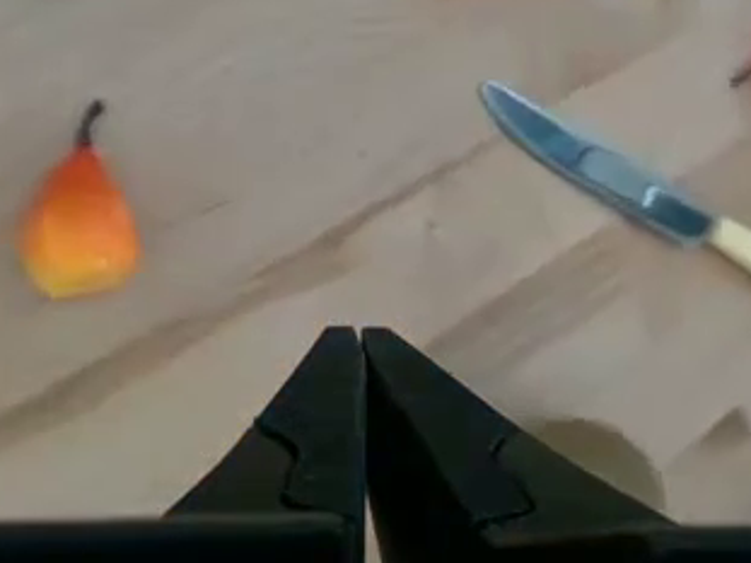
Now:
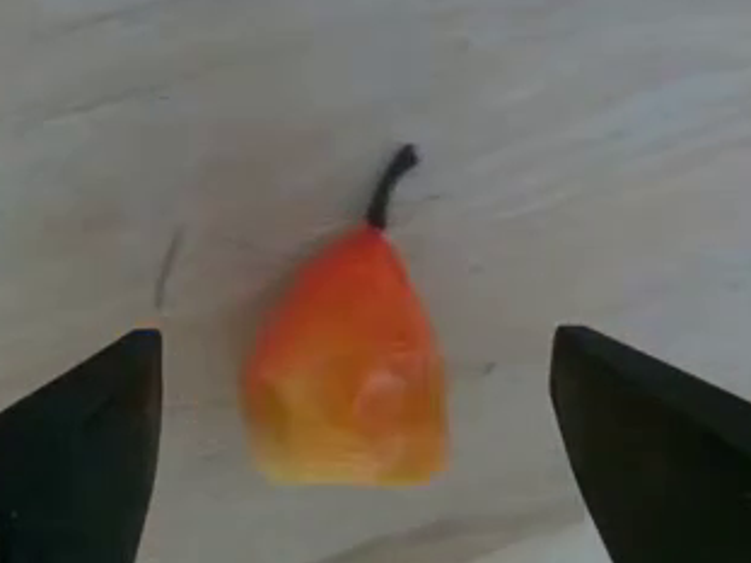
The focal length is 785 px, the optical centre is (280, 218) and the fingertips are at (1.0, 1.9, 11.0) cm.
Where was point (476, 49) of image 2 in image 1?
[130, 39]
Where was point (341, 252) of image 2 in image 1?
[65, 163]
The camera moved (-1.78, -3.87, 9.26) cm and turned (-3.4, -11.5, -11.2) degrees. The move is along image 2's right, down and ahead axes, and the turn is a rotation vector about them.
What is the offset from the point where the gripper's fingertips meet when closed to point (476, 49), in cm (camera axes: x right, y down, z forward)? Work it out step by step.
Match in image 1: (130, 39)
Lens distortion: small
With the camera's turn undone = (130, 39) rotated by (3.4, 11.5, 11.2) degrees = (329, -18)
Shift in x = 329 - 476 = -147 px
Pixels from centre = 329 - 280 = 49 px
Depth = (focal length * move right - pixels from centre * move ahead) / shift = (785 * (-1.78) - 49 * 9.26) / (-147) = (-1397.3 - 453.74) / (-147) = -1851.04 / (-147) = 12.6 cm
Right of the camera = (x - centre x) * depth / focal length = (476 - 280) * 12.6 / 785 = 3.1 cm
Down from the camera = (y - centre y) * depth / focal length = (49 - 218) * 12.6 / 785 = -2.7 cm
Offset = (right, down, depth) - fingertips = (3.1, -2.7, 12.6) - (1.0, 1.9, 11.0) = (2.1, -4.6, 1.6) cm
Between the fingers? no
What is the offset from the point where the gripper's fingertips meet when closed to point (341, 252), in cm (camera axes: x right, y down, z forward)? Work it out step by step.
Match in image 1: (65, 163)
Lens distortion: small
With the camera's turn undone = (65, 163) rotated by (3.4, 11.5, 11.2) degrees = (244, 94)
Shift in y = 94 - 252 = -158 px
Pixels from centre = 94 - 218 = -124 px
Depth = (focal length * move down - pixels from centre * move ahead) / shift = (785 * (-3.87) - (-124) * 9.26) / (-158) = (-3037.95 - (-1148.24)) / (-158) = -1889.71 / (-158) = 12.0 cm
Right of the camera = (x - centre x) * depth / focal length = (341 - 280) * 12.0 / 785 = 0.9 cm
Down from the camera = (y - centre y) * depth / focal length = (252 - 218) * 12.0 / 785 = 0.5 cm
Offset = (right, down, depth) - fingertips = (0.9, 0.5, 12.0) - (1.0, 1.9, 11.0) = (-0.1, -1.4, 1.0) cm
Between the fingers? maybe
